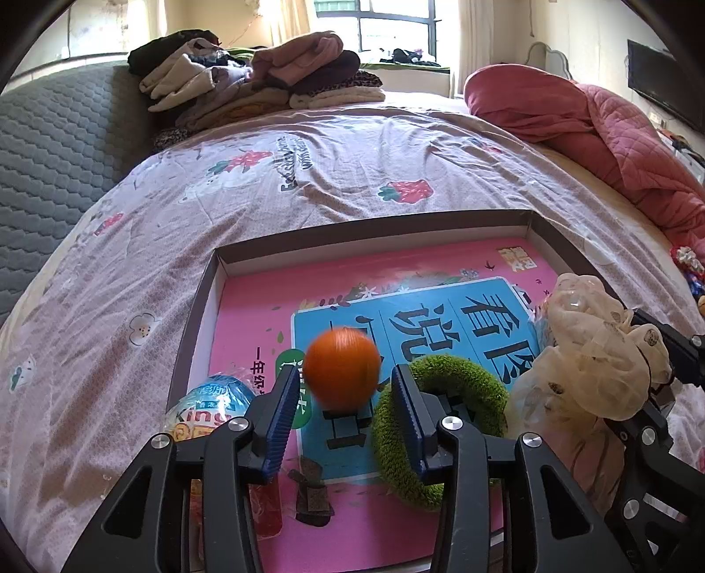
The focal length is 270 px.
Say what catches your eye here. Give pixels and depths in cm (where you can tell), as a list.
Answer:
- pink book (256, 318): 18.5 cm
- shallow grey tray (370, 225): 21.3 cm
- pink quilt (595, 124)
- green fuzzy ring (486, 391)
- blue snack packet (212, 401): 9.4 cm
- orange ball (342, 368): 10.7 cm

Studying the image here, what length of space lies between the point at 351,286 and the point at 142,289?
0.202m

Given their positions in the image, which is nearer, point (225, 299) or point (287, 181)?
point (225, 299)

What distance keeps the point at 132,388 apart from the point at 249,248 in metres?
0.145

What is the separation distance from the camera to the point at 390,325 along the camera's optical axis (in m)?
0.172

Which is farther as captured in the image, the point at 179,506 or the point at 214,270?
the point at 214,270

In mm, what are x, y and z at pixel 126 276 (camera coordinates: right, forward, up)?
(-245, 225, 28)

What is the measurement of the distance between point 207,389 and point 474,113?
2.908 ft

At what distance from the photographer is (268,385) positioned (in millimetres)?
150

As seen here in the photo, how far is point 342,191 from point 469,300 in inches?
7.88

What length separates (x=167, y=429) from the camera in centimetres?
8.2

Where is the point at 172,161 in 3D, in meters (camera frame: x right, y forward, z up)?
(-0.413, 0.478, 0.329)

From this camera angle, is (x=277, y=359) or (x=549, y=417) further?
(x=277, y=359)

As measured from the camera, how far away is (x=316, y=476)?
11.2 centimetres

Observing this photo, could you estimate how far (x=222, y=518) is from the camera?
0.127 feet

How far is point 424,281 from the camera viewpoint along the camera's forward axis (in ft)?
0.646

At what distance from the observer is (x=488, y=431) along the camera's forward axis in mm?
107

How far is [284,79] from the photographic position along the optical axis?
2.394ft
